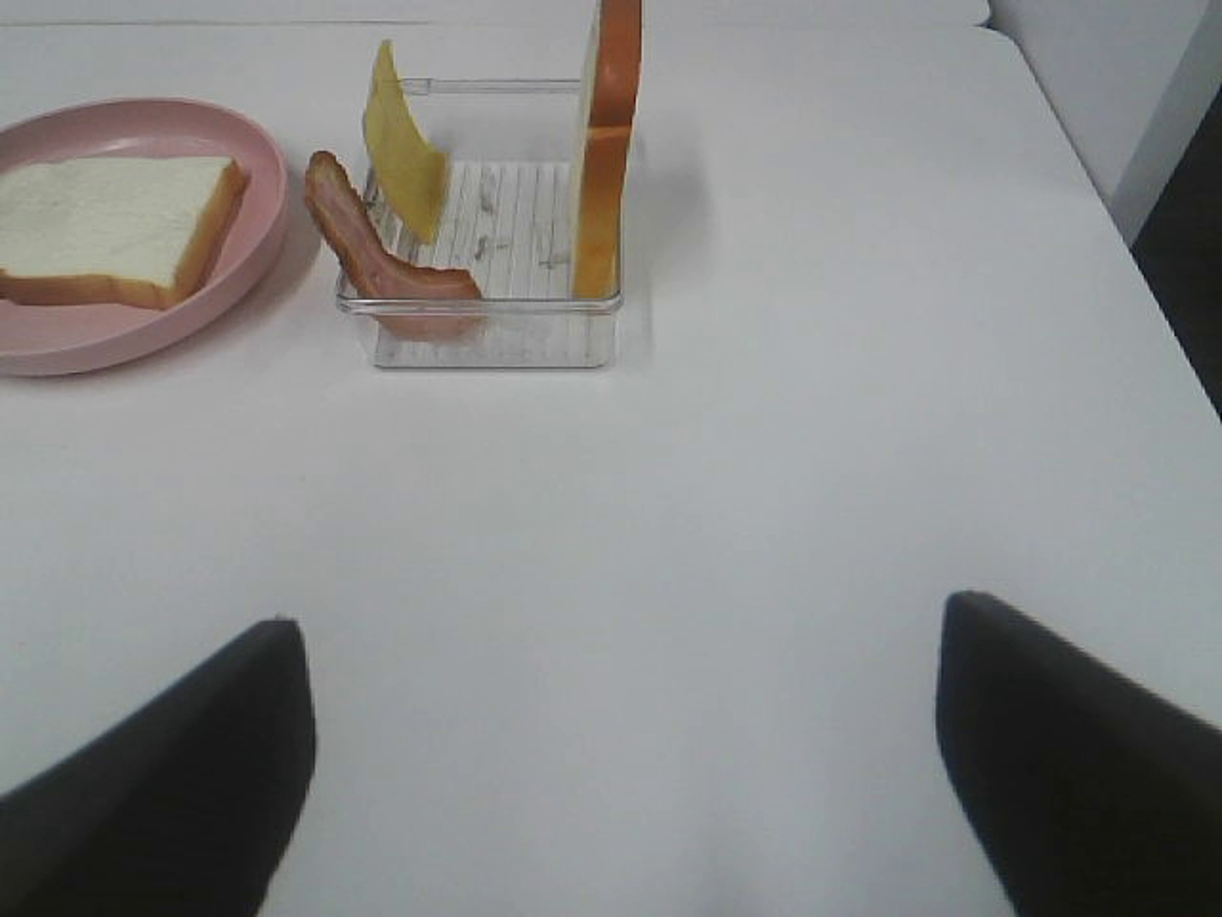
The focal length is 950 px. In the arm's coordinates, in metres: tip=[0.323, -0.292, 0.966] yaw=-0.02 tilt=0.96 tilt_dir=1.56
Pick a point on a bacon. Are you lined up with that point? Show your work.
Bacon: at (375, 272)
Where the gripper would land if lowered straight down: below the picture
Offset right in the picture ≈ -0.107 m
Offset up in the picture ≈ 0.271 m
Picture right, in the arm's axes = (cos(yaw), sin(yaw)) = (cos(-0.02), sin(-0.02)) = (1.000, -0.020)
Picture up, in the arm's axes = (-sin(yaw), cos(yaw)) = (0.020, 1.000)
Move = offset right · picture right + offset up · picture up = -0.107 · (1.000, -0.020) + 0.271 · (0.020, 1.000) = (-0.102, 0.273) m
Target = tip + move = (0.323, -0.292) + (-0.102, 0.273) = (0.221, -0.019) m
Length of the move = √((-0.102)² + 0.273²) = 0.291 m
Lined up (within 0.02 m)? 0.291 ≥ 0.02, so no
